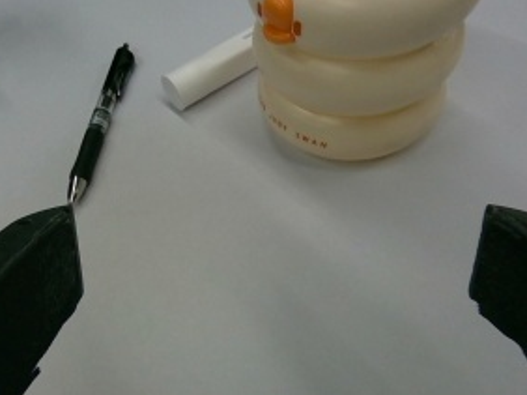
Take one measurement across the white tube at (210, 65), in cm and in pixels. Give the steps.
Physical span ≈ 2.4 cm
Edge pixels: (203, 53), (222, 85)
Apparent span = √((222 − 203)² + (85 − 53)²) = 37 px
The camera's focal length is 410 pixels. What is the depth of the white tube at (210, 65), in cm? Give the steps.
Depth = focal length × physical span / apparent span = 410 × 2.4 / 37 = 26.6 cm
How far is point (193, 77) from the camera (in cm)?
25.4
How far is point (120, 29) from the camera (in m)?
0.340
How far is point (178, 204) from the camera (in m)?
0.222
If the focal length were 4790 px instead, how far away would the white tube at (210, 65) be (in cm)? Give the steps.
Depth = focal length × physical span / apparent span = 4790 × 2.4 / 37 = 310.7 cm
